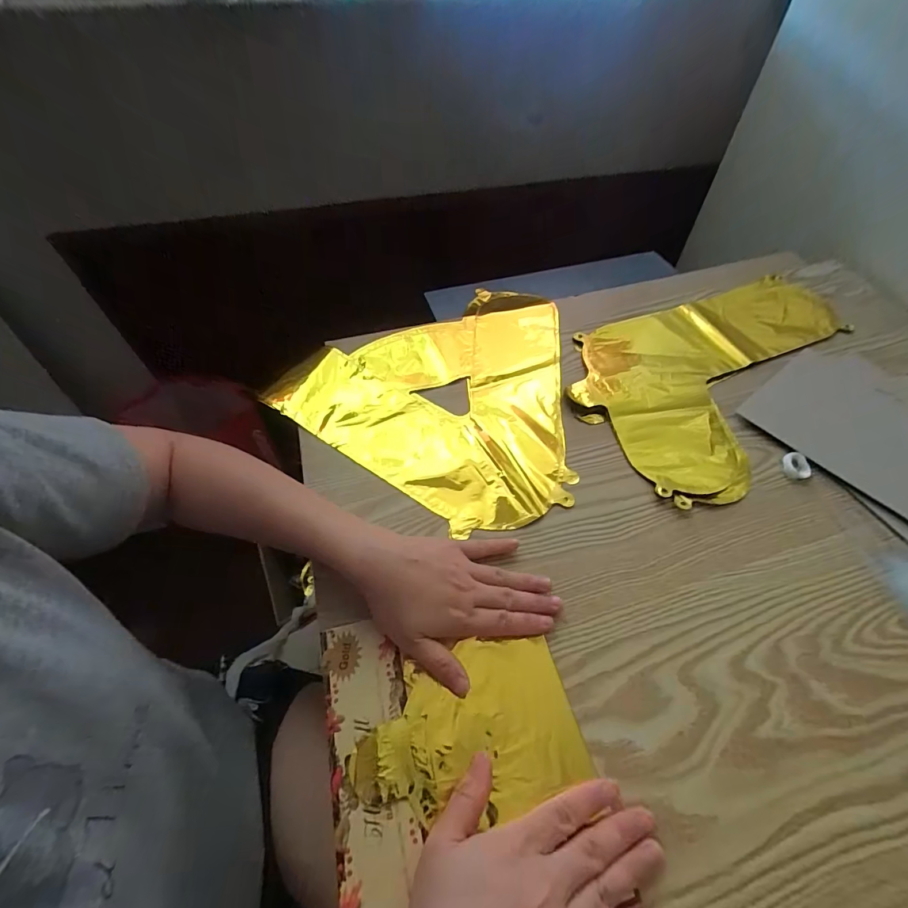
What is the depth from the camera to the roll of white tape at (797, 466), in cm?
40.6
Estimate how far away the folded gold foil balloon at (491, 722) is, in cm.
27.8
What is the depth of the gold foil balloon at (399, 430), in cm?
48.3
